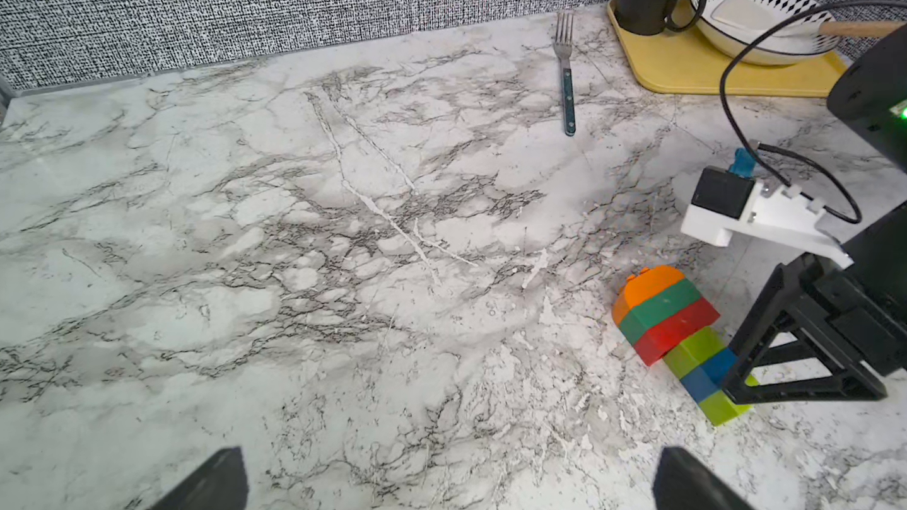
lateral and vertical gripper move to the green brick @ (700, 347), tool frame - Right 192 millimeters, down 128 millimeters.
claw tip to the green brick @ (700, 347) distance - 293 millimeters.
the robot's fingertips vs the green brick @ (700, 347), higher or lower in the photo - Lower.
